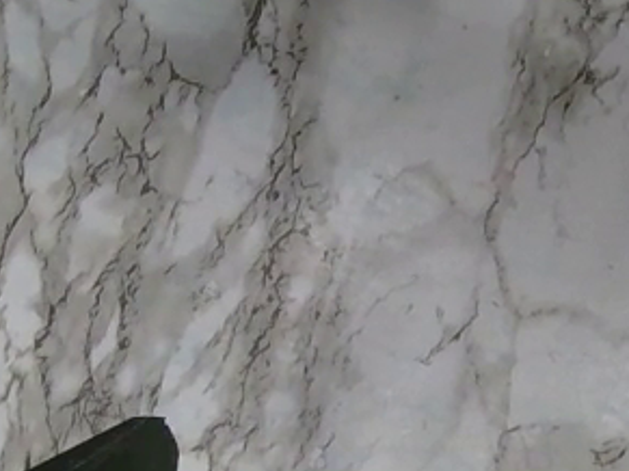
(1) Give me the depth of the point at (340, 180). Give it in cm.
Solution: The camera is 30.8 centimetres from the point at (340, 180).
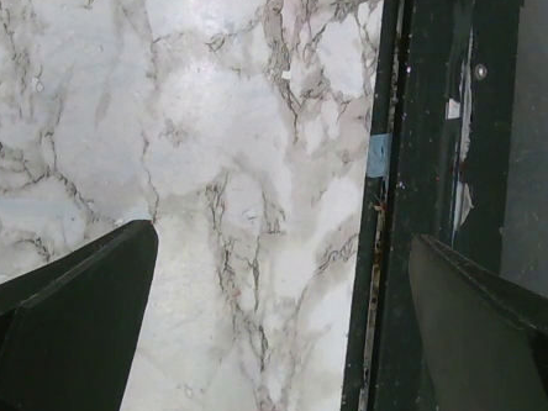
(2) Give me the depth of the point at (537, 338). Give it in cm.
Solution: The camera is 7.0 centimetres from the point at (537, 338).
